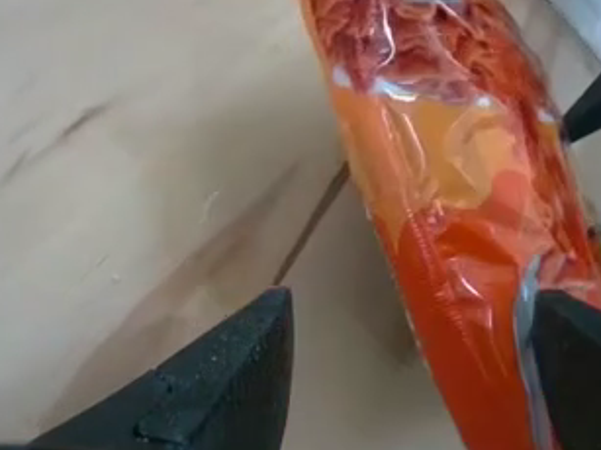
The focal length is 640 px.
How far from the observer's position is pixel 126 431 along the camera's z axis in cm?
6.4

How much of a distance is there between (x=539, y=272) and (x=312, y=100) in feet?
0.292

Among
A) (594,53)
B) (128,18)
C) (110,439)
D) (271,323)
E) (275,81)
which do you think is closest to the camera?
(110,439)

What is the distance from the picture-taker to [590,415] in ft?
0.270

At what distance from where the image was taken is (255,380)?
82mm

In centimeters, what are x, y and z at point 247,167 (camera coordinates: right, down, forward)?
(-1.3, -1.4, 15.7)

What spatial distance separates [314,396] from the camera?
0.147m

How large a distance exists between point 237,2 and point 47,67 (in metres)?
0.060

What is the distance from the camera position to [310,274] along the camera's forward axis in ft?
0.518

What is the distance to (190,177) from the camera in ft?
0.479

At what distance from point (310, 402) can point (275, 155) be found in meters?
0.061

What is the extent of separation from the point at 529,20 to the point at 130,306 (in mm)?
239

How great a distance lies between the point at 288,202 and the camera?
6.34 inches

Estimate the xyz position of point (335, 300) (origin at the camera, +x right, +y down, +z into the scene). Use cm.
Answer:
(0.9, 1.9, 16.0)

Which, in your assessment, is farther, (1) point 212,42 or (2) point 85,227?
(1) point 212,42

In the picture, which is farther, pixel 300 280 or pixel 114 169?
pixel 300 280

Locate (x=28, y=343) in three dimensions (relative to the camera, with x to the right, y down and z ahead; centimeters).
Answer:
(-4.7, 2.0, 11.5)

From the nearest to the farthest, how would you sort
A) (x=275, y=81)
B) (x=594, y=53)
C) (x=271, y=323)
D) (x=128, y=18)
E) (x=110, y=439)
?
(x=110, y=439) → (x=271, y=323) → (x=128, y=18) → (x=275, y=81) → (x=594, y=53)

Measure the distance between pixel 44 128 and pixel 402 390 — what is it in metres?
0.105

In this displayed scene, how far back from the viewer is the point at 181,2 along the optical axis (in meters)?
0.161

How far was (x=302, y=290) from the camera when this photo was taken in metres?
0.155

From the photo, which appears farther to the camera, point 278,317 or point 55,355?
point 55,355

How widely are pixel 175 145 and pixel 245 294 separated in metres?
0.037
